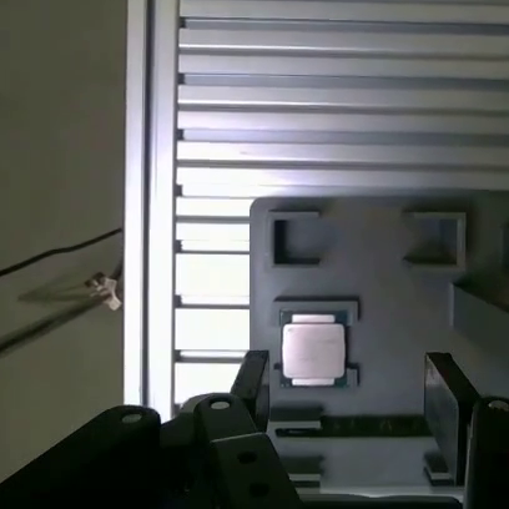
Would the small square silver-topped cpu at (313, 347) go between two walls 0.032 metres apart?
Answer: nope
